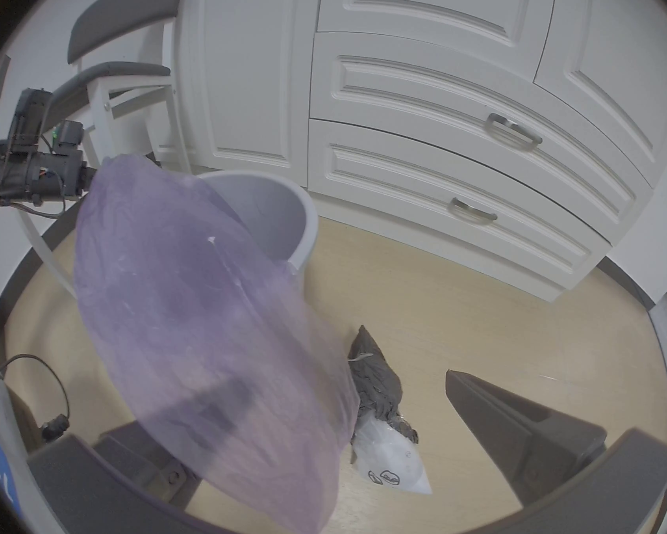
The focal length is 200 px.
Let me know the depth of pixel 415,306. Use centimetres. Number only.
Answer:
40.2
Say whether pixel 467,202 sits closer to the lens than pixel 367,396 does. Return a boolean.
Answer:
false
What's the camera's distance to pixel 334,108, in centimetres? Number only.
Answer:
35.8
camera to pixel 504,250 distance pls
Use centimetres. Number only.
Answer:
39.7
Say the depth of pixel 262,154. Use centimetres. Number only.
Answer:
50.7
Report the depth value at pixel 370,298. Use centimetres. Number only.
Answer:
40.9
I need the actual distance from pixel 370,298 to pixel 334,108, not the on-screen one. Use centimetres. Number only.
Answer:
40.1
